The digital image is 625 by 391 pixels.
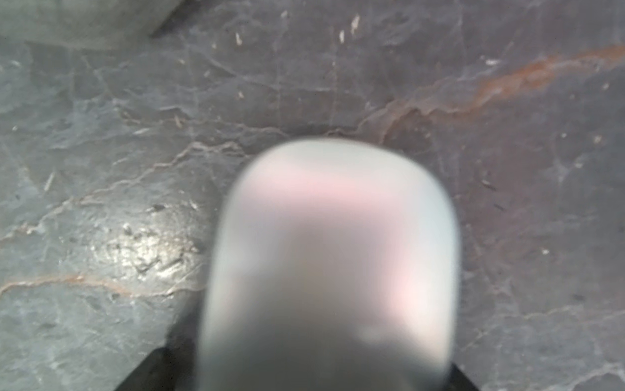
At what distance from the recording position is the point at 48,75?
0.084 meters

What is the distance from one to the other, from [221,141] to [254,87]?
1.6 centimetres

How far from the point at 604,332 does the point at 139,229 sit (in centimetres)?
13.6

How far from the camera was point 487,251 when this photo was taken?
0.096m

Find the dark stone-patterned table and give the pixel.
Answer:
(554, 153)

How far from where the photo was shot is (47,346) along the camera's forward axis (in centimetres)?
9.7

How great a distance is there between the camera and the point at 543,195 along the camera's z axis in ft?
0.307

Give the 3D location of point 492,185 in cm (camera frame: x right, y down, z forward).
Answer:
(4.9, -0.3, 9.3)

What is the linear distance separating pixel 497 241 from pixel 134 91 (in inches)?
4.16

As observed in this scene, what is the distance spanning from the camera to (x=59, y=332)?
9.7 centimetres

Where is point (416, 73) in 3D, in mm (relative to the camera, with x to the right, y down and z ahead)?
(27, -30, 88)

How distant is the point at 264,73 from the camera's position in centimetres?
8.6

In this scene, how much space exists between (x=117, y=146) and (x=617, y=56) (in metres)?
0.133

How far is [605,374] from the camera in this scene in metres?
0.103

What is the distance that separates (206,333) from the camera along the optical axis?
0.095 m

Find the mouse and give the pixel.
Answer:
[326, 256]
